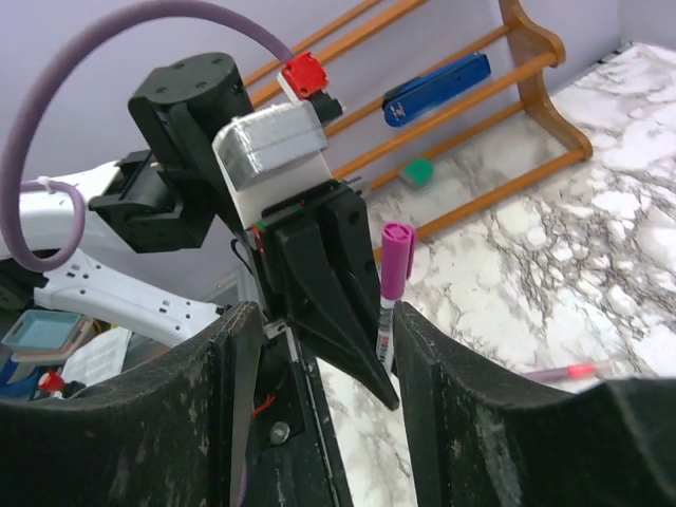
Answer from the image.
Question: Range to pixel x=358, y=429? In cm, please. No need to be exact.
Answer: 51 centimetres

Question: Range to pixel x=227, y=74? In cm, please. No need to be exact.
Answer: 24 centimetres

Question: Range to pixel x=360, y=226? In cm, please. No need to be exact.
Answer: 23 centimetres

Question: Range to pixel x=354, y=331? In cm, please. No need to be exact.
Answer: 23 centimetres

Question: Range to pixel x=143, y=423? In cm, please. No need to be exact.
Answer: 6 centimetres

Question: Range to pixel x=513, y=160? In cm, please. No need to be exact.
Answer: 66 centimetres

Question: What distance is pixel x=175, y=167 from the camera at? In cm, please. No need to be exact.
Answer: 28 centimetres

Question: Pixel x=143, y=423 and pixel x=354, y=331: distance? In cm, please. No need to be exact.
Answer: 18 centimetres

